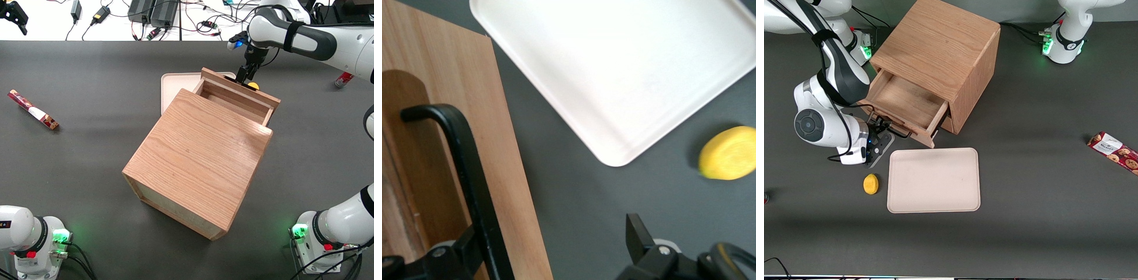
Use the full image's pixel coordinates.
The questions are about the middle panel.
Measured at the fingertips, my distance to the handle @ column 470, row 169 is 2.9 in.
